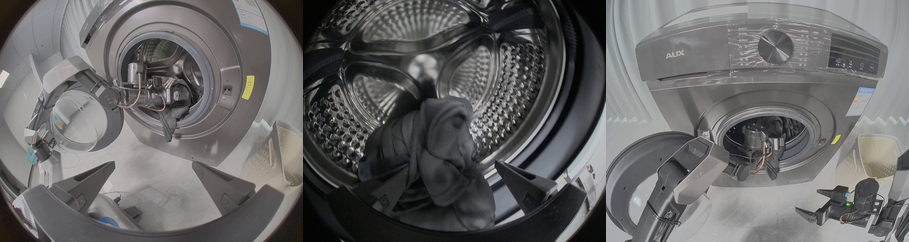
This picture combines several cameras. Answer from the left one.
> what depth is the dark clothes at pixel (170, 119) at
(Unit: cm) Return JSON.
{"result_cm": 31.4}
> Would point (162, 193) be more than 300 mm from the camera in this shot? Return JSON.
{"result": true}
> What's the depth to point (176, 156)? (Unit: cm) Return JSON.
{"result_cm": 51.1}
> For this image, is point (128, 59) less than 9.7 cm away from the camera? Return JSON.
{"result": false}
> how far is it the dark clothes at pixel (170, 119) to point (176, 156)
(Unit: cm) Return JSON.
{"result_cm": 32.9}
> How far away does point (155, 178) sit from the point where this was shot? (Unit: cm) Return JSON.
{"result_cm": 45.3}
